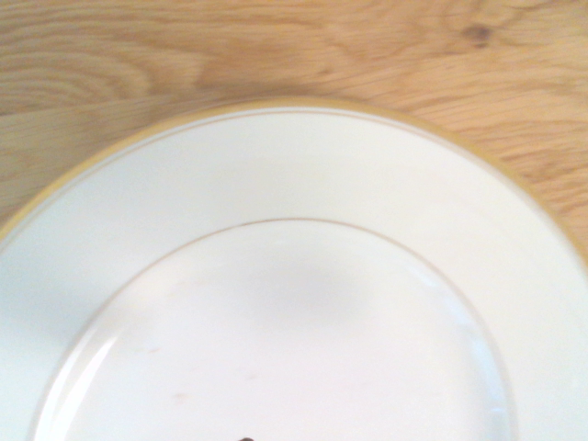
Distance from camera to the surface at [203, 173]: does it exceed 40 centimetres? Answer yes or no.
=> No
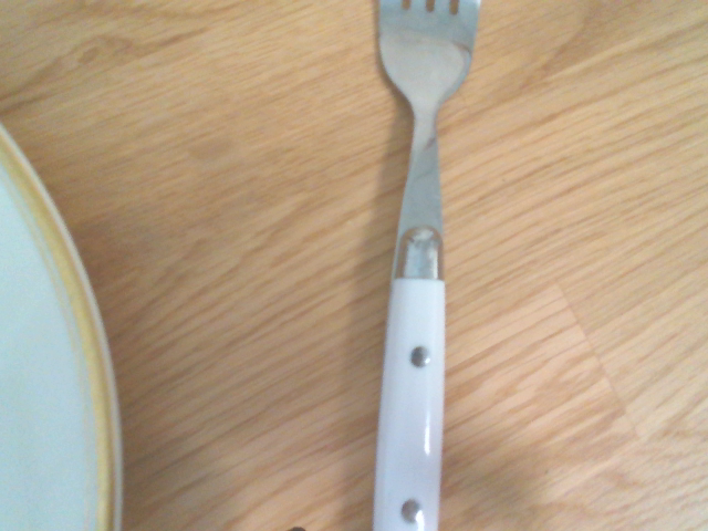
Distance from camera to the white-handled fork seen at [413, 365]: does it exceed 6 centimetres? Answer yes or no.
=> Yes
